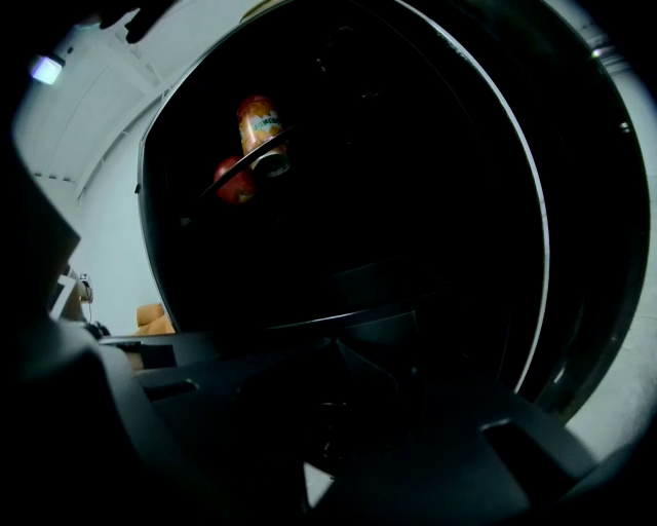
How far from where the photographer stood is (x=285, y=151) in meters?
0.159

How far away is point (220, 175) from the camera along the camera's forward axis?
190 millimetres

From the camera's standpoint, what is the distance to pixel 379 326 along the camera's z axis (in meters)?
0.388

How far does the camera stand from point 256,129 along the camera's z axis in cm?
13.6

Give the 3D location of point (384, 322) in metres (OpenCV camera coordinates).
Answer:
(0.136, 0.160, 0.383)

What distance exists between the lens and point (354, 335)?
1.317 feet

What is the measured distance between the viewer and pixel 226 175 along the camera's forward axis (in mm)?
141

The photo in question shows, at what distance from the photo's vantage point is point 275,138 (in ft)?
0.399

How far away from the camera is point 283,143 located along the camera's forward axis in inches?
6.06

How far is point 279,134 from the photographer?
0.392 feet
